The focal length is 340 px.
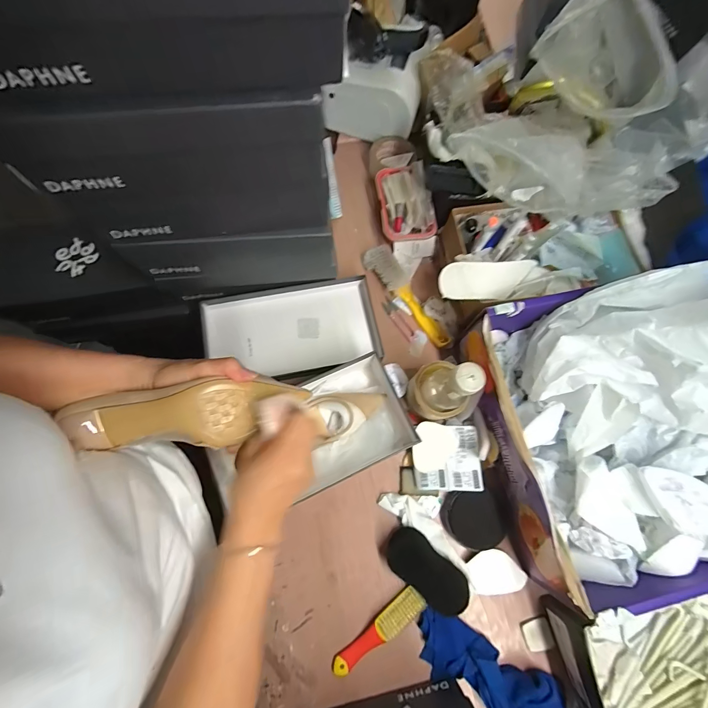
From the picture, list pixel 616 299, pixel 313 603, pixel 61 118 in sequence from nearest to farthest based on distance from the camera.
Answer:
pixel 61 118, pixel 616 299, pixel 313 603

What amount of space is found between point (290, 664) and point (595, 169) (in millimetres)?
879

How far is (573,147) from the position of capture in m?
0.517

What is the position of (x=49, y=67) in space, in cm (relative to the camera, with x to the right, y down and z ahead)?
(-23.5, -22.1, 26.5)

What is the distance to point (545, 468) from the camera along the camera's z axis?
0.498 m

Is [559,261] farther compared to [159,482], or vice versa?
[559,261]

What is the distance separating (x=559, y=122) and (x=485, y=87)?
0.165 meters

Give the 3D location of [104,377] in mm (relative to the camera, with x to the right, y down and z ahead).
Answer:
(-246, 23, 339)

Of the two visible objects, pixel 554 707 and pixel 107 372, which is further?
pixel 554 707

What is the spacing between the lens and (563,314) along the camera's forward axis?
0.514 m

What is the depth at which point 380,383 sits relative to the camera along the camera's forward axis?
1.968 ft

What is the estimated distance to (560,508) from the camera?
49.8 centimetres

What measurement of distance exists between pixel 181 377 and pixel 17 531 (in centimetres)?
16.6

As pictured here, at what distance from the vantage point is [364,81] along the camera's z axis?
663 millimetres

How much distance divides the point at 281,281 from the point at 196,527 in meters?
0.395

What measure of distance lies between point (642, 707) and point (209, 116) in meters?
0.890

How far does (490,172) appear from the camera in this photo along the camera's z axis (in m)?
0.591

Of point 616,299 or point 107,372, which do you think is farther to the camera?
point 616,299

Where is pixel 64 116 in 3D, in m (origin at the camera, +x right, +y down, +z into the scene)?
(-0.239, -0.196, 0.284)

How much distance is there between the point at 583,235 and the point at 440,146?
1.026 feet

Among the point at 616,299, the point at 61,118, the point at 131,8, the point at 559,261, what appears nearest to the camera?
the point at 131,8

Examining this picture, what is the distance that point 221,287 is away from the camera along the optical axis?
60.4 centimetres

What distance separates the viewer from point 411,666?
1.628 ft
